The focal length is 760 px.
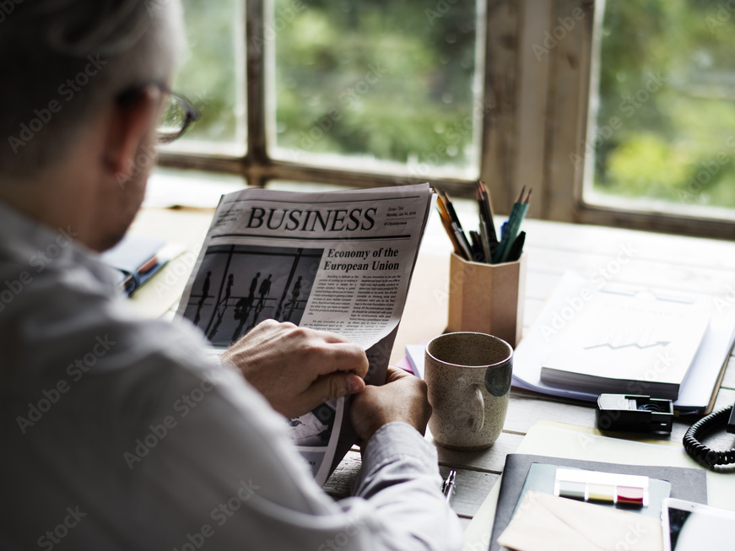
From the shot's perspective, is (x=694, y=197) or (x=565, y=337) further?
(x=694, y=197)

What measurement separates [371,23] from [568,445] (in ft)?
6.70

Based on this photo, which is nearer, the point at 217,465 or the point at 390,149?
the point at 217,465

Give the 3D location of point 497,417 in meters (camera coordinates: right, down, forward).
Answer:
(0.15, 0.16, 0.85)

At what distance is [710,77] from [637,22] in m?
0.28

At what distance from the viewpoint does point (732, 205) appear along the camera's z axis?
7.57 feet

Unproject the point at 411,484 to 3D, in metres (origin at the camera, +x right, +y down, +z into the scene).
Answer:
(0.04, 0.18, 0.67)

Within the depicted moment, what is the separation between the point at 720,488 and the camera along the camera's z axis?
77 centimetres

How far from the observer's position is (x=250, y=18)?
103 inches

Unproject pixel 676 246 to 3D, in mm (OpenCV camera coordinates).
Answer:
(608, -57, 1484)

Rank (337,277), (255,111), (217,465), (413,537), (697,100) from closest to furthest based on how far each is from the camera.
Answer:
(217,465) < (413,537) < (337,277) < (697,100) < (255,111)

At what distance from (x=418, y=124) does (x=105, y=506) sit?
2.29 meters

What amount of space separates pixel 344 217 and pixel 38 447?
0.59 metres

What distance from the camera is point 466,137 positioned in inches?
99.9

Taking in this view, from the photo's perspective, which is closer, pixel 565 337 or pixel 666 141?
pixel 565 337

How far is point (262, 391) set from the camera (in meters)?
0.81

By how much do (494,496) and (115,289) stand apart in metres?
0.43

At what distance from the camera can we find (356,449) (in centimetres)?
86

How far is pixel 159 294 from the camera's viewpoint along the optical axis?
1279 millimetres

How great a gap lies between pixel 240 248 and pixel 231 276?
0.04 metres

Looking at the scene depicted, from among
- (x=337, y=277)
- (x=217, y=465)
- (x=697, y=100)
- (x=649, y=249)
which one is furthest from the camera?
(x=697, y=100)

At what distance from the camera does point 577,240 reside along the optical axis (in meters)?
1.52

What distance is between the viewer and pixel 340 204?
101cm
